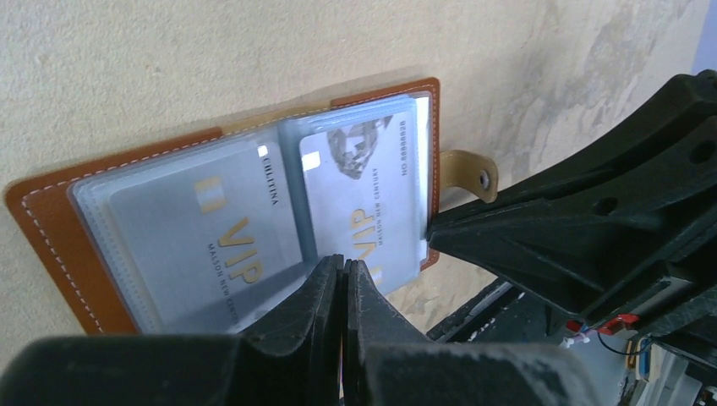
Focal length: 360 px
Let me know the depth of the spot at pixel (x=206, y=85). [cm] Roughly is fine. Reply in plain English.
From the viewpoint of this photo, the spot at pixel (x=206, y=85) is 12 cm away.
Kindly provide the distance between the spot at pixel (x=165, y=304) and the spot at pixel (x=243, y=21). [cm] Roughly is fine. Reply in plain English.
As the crow flies, the spot at pixel (x=165, y=304) to the spot at pixel (x=243, y=21) is 10 cm.
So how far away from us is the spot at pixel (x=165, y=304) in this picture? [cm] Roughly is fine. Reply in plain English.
Relative to the camera, the spot at pixel (x=165, y=304) sits at a depth of 12 cm.
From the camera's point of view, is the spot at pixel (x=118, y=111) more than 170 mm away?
nope
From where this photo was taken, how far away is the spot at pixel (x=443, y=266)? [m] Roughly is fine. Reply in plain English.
From the viewpoint of this photo, the spot at pixel (x=443, y=266) is 0.24 m away.
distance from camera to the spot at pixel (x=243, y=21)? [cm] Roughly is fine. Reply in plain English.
The spot at pixel (x=243, y=21) sits 12 cm from the camera.
